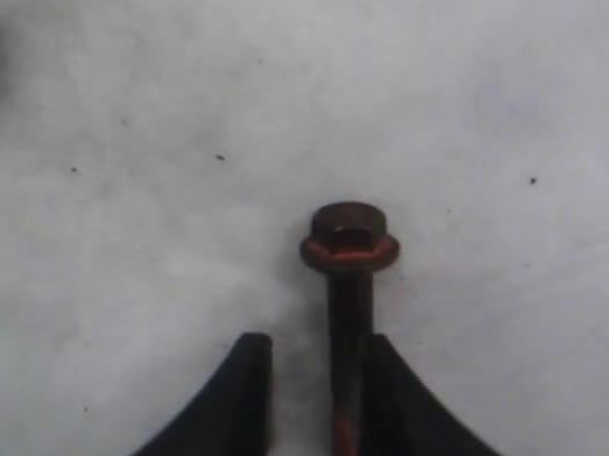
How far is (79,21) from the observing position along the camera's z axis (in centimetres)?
11.1

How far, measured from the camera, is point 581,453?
0.15m

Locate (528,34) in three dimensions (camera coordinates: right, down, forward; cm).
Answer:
(4.7, -4.1, 12.0)

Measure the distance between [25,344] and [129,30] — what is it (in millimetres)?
71

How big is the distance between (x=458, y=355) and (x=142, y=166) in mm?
86

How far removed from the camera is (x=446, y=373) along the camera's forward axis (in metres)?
0.14

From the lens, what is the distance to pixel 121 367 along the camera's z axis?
0.13 metres

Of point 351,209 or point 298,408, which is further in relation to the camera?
point 298,408

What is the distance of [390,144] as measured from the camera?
4.85 inches

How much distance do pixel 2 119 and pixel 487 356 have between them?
0.392 ft

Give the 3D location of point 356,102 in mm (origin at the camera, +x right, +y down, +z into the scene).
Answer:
(11, -26, 120)

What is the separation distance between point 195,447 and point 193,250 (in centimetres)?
5.6

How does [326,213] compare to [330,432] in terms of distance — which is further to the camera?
[330,432]

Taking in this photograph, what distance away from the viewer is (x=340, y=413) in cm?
13.1

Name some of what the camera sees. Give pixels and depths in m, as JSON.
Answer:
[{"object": "rusty bolt", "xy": [348, 300], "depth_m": 0.122}]

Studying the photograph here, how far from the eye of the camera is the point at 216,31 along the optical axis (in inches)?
4.47

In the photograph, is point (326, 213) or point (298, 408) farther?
point (298, 408)

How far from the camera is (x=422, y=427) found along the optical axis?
8.2cm
